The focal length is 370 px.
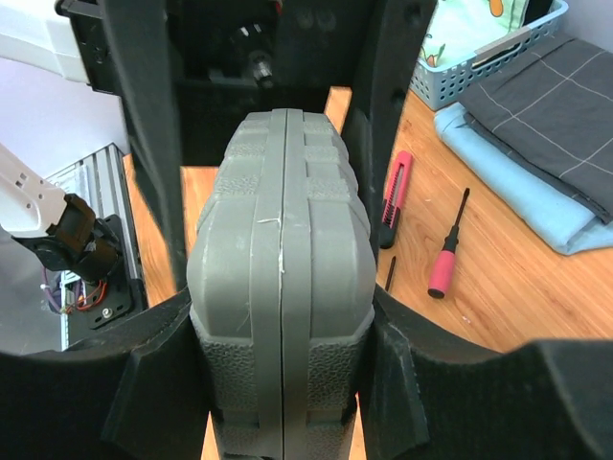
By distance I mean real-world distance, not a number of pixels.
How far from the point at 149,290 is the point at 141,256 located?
0.230 ft

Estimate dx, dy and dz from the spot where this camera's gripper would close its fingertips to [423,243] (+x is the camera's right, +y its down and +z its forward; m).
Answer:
(0.157, 0.001, 0.316)

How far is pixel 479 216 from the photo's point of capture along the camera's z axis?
18.29 inches

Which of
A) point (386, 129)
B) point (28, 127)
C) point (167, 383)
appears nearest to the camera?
point (167, 383)

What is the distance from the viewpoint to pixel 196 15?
0.151 meters

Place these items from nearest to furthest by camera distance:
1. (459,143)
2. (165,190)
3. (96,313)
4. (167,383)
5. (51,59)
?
(167,383)
(165,190)
(51,59)
(459,143)
(96,313)

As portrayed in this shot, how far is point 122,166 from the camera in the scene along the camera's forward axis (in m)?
0.735

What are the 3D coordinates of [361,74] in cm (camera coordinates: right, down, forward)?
(2.5, -6.7, 16.2)

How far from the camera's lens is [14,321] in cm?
57.9

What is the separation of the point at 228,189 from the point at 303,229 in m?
0.027

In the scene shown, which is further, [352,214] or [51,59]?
[51,59]

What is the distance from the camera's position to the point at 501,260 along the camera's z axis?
1.403ft

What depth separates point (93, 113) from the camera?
715 millimetres

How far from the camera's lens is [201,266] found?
0.267ft

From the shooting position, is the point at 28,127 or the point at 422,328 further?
the point at 28,127

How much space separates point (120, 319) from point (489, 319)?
18.73 inches

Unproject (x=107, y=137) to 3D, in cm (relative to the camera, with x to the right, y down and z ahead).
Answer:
(-40.3, -18.5, 76.1)

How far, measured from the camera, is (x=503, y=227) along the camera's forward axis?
44.7 centimetres

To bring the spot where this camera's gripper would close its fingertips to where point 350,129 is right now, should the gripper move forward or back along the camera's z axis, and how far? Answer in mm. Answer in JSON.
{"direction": "forward", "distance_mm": 26}

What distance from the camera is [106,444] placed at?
64mm

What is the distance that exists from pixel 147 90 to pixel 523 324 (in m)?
0.411

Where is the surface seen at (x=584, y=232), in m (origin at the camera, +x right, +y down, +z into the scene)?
(0.310, 0.005, 0.406)

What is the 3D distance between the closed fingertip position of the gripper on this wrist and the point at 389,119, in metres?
0.080

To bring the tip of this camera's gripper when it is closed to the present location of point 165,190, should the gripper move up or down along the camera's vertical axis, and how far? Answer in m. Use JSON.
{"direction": "up", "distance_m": 0.033}

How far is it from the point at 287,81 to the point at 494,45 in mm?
462

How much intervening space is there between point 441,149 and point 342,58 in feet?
1.361

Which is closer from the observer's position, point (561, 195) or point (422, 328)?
point (422, 328)
